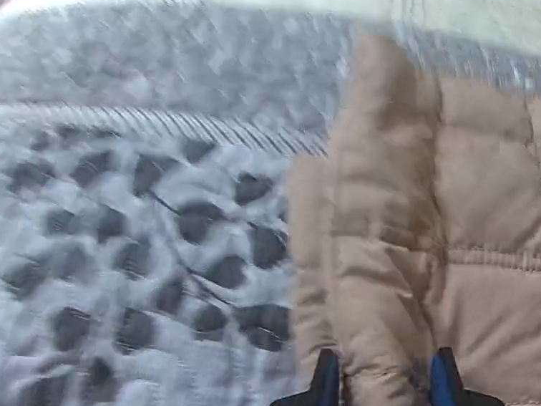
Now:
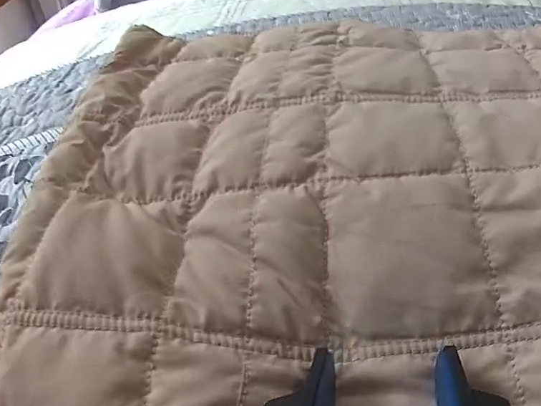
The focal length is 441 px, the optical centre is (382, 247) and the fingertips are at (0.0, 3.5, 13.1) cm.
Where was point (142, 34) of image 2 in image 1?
[398, 57]
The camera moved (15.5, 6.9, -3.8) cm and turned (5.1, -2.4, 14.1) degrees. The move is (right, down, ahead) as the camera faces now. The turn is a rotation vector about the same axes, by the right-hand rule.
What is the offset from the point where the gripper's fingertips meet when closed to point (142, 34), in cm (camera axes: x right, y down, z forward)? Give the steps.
Same point in image 1: (398, 57)
Lens distortion: too large to triangulate
Depth ≈ 23.4 cm
Right of the camera ≈ -15.8 cm
Down from the camera ≈ -14.1 cm
Offset = (right, down, depth) − fingertips = (-15.8, -14.1, 23.4) − (0.0, 3.5, 13.1) = (-15.8, -17.6, 10.3) cm
Between the fingers? no
